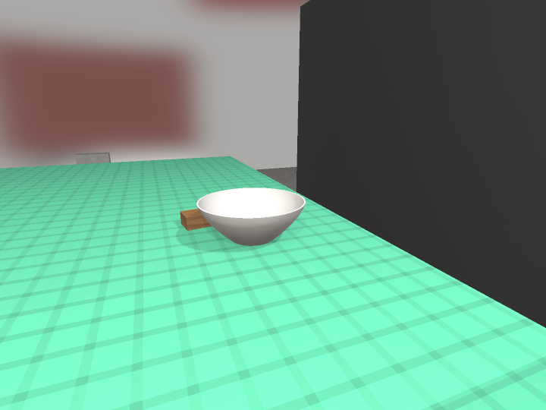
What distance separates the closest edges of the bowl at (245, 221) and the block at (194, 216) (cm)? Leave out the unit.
2.1
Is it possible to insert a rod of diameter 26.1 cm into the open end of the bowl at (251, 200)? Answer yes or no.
no
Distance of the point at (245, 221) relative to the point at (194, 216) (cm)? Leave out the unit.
15.1
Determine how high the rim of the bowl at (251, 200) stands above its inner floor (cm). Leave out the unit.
5.7
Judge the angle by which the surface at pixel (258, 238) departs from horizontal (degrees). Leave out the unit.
46
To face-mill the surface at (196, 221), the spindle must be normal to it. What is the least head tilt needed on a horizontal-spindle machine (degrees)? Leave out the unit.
0
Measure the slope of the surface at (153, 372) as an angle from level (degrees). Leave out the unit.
0
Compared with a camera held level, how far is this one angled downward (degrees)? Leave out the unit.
17
